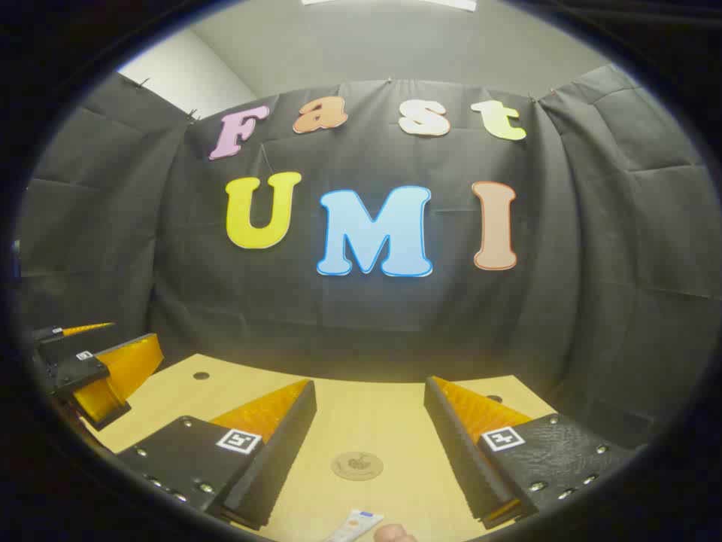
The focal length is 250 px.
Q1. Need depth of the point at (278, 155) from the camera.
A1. Roughly 80.6 centimetres.

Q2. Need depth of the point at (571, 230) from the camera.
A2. Roughly 59.1 centimetres.

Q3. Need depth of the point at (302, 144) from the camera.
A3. Roughly 79.7 centimetres.

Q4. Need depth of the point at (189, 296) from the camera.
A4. Roughly 79.9 centimetres.

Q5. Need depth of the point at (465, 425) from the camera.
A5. Roughly 8.0 centimetres.

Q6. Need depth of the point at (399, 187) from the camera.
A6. Roughly 73.3 centimetres.

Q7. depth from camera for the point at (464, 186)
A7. Roughly 69.0 centimetres.

